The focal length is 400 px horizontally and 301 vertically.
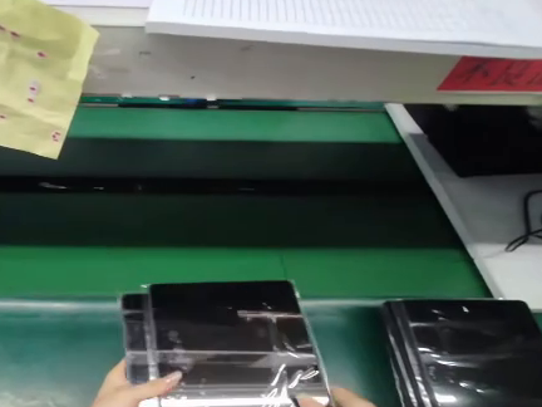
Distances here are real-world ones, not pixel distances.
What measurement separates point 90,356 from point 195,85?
47.5 centimetres

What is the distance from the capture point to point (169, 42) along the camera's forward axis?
0.783 ft

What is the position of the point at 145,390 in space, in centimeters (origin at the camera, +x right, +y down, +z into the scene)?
(-11.0, 22.4, 31.6)

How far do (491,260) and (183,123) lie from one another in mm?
692

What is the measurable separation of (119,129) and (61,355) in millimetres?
643

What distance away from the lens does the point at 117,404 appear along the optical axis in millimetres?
299

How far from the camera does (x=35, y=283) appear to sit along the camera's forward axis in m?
0.544

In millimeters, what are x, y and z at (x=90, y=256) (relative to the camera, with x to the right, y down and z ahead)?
(-304, 110, 629)

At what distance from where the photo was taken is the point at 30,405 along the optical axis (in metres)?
0.399

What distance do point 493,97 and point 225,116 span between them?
0.740 m

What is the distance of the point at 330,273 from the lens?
69.5 cm

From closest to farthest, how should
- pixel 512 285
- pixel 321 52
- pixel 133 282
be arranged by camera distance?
pixel 321 52, pixel 133 282, pixel 512 285

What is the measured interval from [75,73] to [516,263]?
0.786 m

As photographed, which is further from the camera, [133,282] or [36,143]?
[133,282]

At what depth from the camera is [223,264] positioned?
26.54 inches

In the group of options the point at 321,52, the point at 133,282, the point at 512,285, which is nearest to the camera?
the point at 321,52

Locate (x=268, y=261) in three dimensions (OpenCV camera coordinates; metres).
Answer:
(-0.003, 0.132, 0.707)

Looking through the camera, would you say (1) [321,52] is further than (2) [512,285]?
No

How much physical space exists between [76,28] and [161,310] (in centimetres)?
49.1

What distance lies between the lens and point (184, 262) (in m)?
0.664

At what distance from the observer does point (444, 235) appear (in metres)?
0.902

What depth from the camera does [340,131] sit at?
103.4cm
